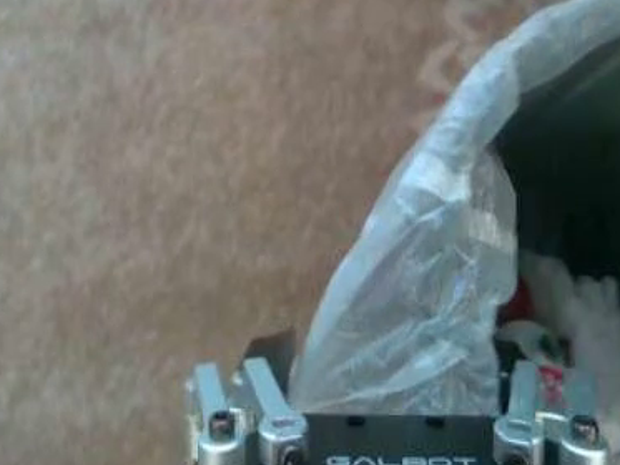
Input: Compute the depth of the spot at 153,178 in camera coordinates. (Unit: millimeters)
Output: It's 474 mm away.
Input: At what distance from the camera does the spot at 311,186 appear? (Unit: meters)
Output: It's about 0.469 m away.
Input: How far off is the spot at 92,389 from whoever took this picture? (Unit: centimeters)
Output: About 45.5 cm.
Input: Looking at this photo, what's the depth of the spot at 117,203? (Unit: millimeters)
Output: Its depth is about 475 mm.
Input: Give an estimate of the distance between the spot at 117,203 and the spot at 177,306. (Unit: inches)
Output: They're about 3.4 in apart.
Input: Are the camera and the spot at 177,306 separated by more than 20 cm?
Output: yep
